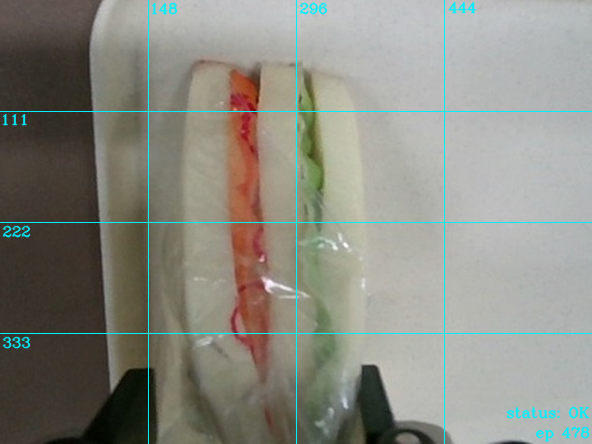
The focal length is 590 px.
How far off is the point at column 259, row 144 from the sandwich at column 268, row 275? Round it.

Just about 3 cm.

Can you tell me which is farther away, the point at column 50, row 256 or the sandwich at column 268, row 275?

The point at column 50, row 256 sits farther back.

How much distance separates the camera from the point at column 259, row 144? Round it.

Maybe 15 cm.

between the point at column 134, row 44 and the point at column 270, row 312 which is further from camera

I'd go with the point at column 134, row 44.

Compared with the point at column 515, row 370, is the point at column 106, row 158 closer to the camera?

Yes.

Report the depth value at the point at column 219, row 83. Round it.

It's about 16 cm away.

